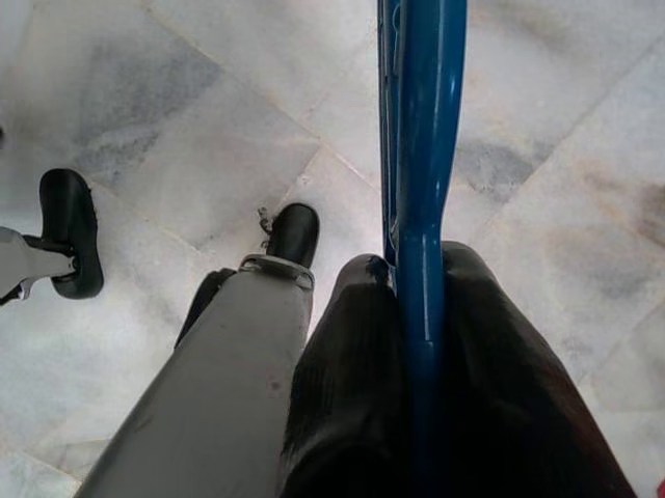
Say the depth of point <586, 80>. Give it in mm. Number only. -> 638
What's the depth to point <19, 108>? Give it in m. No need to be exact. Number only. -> 0.59
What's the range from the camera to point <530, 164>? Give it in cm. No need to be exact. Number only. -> 65
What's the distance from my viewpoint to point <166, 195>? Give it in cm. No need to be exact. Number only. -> 62
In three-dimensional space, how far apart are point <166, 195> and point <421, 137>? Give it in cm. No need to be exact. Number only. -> 62
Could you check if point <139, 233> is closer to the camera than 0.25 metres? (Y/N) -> N
